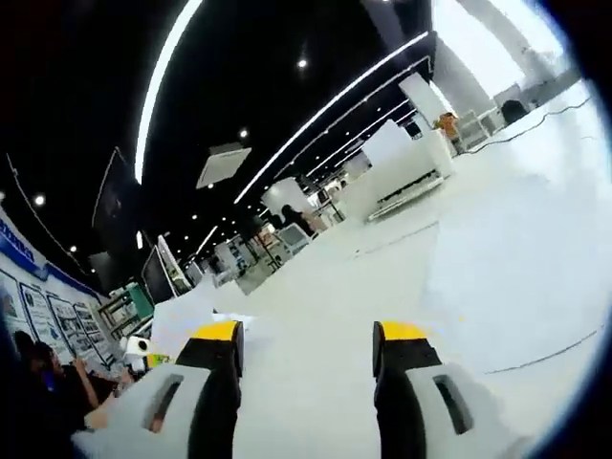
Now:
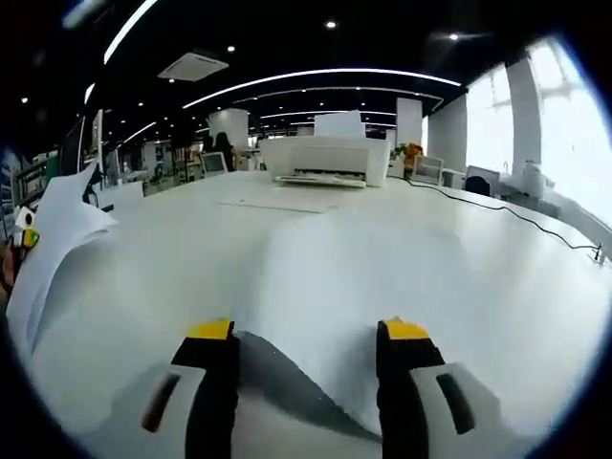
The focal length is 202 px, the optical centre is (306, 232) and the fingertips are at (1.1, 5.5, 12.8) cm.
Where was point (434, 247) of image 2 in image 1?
[531, 190]
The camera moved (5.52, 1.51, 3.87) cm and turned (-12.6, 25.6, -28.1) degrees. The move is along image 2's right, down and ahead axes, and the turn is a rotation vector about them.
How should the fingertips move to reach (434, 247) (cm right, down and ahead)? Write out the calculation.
Same point in image 1: (531, 190)
Lens distortion: too large to triangulate
Depth by eye ≈ 21.6 cm
Right of the camera ≈ 16.0 cm
Down from the camera ≈ 1.9 cm
Offset = (right, down, depth) - fingertips = (16.0, 1.9, 21.6) - (1.1, 5.5, 12.8) = (14.9, -3.6, 8.8) cm
If I closed now, would that point be between the fingertips? no
